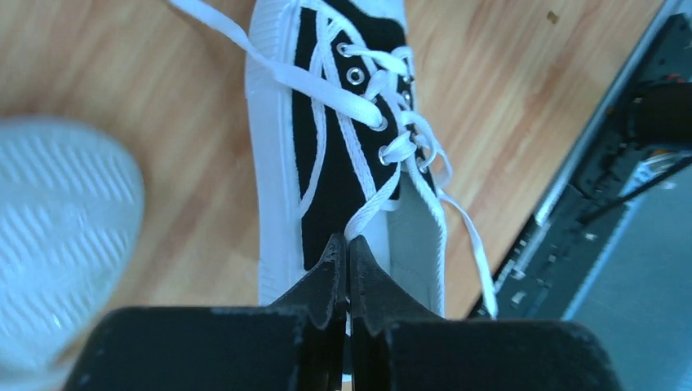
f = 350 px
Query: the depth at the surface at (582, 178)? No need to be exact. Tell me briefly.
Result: Approximately 35 centimetres.
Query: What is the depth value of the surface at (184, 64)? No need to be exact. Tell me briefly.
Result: Approximately 21 centimetres.
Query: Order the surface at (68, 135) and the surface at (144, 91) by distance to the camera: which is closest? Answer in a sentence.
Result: I'd say the surface at (68, 135).
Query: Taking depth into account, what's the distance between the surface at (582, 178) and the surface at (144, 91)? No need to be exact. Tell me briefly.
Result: 38 centimetres or so.
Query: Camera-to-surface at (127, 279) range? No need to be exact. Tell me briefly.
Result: About 23 centimetres from the camera.
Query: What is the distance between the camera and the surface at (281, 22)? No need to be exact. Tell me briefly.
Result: Roughly 17 centimetres.
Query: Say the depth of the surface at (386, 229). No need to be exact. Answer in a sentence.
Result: The camera is 17 centimetres from the surface at (386, 229).
